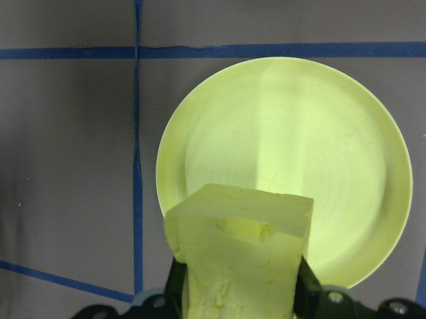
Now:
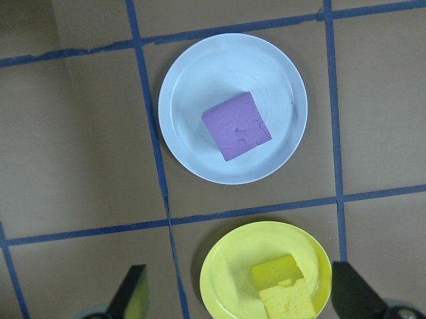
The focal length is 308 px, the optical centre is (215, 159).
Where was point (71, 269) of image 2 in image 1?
[9, 108]
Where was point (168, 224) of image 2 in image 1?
[135, 56]
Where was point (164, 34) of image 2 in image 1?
out of view
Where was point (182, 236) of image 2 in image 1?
[151, 81]
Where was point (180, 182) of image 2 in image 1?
out of view
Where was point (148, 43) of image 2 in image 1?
out of view
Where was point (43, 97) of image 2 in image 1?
out of view
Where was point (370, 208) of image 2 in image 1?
out of view
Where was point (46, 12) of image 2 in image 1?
out of view
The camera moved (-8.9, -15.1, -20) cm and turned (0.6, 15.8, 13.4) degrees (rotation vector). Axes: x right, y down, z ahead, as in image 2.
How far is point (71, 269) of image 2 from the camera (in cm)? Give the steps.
Match in image 1: (9, 108)
Lens distortion: small
Without the rotation = (9, 108) rotated by (-0.6, -15.8, -13.4) degrees = (-154, 172)
Parallax in x = -154 − 71 = -225 px
Pixels from centre = -154 − 215 = -369 px
Depth = (focal length × move right − pixels from centre × move ahead) / parallax = (308 × (-8.9) − (-369) × (-20)) / (-225) = (-2741.2 − 7380) / (-225) = -10121.2 / (-225) = 45.0 cm
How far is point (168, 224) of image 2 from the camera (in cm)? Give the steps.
Match in image 1: (135, 56)
Lens distortion: small
Without the rotation = (135, 56) rotated by (-0.6, -15.8, -13.4) degrees = (10, 81)
Parallax in x = 10 − 168 = -158 px
Pixels from centre = 10 − 215 = -205 px
Depth = (focal length × move right − pixels from centre × move ahead) / parallax = (308 × (-8.9) − (-205) × (-20)) / (-158) = (-2741.2 − 4100) / (-158) = -6841.2 / (-158) = 43.3 cm
